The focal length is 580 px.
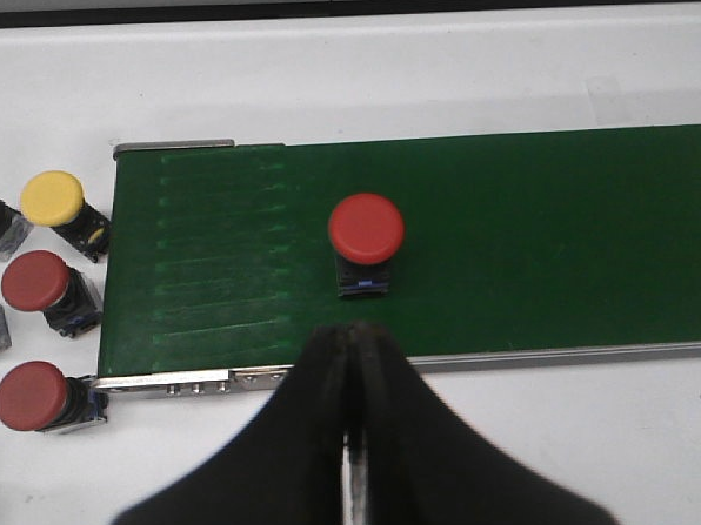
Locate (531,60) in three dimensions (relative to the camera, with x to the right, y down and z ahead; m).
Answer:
(0.155, -0.174, 0.492)

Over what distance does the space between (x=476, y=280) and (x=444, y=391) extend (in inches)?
3.64

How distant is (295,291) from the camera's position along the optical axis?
352mm

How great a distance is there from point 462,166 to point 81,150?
0.295 meters

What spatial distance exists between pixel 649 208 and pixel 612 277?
57 millimetres

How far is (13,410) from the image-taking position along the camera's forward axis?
0.318m

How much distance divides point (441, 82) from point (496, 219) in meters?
0.167

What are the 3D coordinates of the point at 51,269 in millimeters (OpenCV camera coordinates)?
(-177, 4, 343)

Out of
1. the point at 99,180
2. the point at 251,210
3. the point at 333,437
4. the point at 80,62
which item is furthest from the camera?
the point at 80,62

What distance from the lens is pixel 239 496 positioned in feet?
0.205

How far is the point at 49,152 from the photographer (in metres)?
0.449

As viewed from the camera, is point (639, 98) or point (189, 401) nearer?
point (189, 401)

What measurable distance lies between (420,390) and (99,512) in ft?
1.172

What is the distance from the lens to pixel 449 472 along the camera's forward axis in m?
0.067

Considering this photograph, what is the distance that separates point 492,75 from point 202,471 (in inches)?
18.77

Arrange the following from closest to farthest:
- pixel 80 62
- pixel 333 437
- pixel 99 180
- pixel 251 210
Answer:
pixel 333 437 < pixel 251 210 < pixel 99 180 < pixel 80 62

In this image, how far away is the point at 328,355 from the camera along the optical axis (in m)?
0.103

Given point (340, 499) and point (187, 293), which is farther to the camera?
point (187, 293)

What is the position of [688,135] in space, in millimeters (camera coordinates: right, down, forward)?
(230, -87, 395)

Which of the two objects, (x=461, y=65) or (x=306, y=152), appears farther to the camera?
(x=461, y=65)

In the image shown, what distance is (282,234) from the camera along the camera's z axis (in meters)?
0.364

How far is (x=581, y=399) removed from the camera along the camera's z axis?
1.331ft

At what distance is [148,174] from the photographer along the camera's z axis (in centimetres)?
37.2
